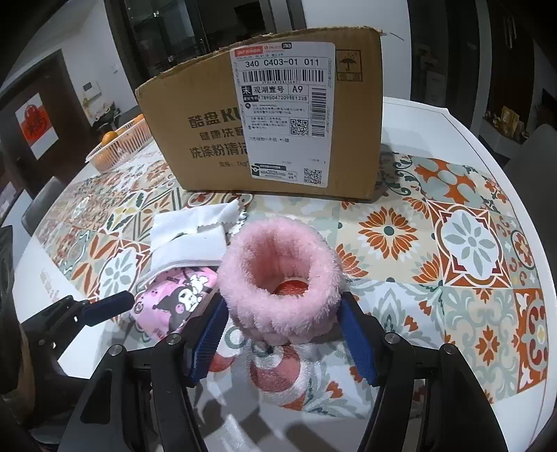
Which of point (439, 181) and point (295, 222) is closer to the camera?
point (295, 222)

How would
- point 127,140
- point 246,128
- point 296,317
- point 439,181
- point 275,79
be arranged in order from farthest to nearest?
point 127,140 → point 439,181 → point 246,128 → point 275,79 → point 296,317

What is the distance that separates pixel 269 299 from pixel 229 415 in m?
0.090

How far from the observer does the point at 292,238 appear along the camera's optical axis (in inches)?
4.84

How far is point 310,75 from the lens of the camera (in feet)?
0.363

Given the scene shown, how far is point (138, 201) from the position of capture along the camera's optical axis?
28.0cm

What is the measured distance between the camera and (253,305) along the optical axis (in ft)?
0.322

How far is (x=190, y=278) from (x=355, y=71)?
179mm

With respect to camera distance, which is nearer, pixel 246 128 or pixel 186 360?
pixel 186 360

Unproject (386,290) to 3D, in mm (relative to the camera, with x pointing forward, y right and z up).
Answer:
(138, 75, -37)

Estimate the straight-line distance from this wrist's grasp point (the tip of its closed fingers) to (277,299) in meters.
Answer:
0.030

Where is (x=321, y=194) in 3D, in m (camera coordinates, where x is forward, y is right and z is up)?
(0.197, 0.037, 0.043)

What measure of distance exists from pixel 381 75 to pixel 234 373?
21.8 centimetres

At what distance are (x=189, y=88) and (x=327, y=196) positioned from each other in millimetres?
165

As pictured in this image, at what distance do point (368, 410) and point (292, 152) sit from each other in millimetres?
196

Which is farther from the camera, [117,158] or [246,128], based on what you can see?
[117,158]

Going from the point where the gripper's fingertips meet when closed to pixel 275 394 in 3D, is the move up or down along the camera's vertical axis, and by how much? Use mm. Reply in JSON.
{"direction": "down", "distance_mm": 60}

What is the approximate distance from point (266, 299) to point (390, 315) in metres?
0.088

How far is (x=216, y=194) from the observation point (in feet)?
0.787

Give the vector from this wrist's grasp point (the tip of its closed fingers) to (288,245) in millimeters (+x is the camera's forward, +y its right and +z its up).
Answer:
(-3, 3, 33)

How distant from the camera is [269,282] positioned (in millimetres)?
146

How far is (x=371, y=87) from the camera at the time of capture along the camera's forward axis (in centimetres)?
10.5

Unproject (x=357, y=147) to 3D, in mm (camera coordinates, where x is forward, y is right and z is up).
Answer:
(146, 58, 70)

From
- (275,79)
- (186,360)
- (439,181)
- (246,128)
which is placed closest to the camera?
(186,360)

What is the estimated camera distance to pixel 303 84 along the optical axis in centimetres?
11.8

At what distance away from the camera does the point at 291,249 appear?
0.415ft

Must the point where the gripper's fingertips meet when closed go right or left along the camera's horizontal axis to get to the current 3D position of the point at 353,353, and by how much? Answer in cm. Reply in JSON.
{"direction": "right", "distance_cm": 3.2}
